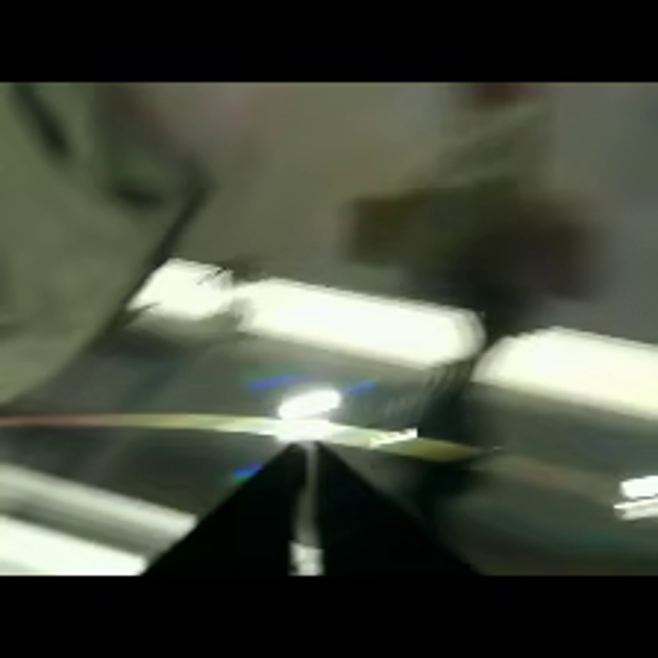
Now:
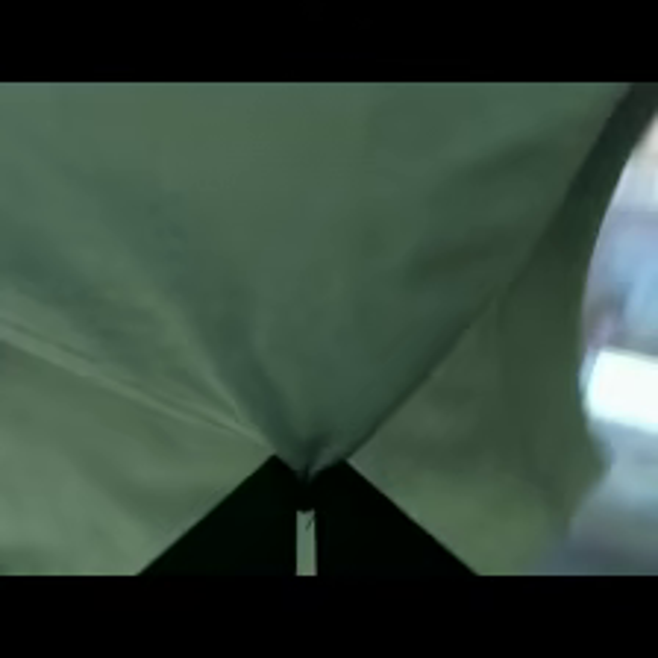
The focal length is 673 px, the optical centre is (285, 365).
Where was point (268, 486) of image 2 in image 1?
on the gripper
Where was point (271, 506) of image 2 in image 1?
on the gripper
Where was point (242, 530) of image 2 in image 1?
on the gripper
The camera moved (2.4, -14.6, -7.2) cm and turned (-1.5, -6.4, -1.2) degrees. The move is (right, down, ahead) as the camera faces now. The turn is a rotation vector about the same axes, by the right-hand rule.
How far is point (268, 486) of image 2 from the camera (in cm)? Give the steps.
Match in image 1: it moves with the camera, so can't triangulate
Depth by eye ~ 13.7 cm
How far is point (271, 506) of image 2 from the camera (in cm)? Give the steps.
Match in image 1: it moves with the camera, so can't triangulate
Depth by eye ~ 12.7 cm
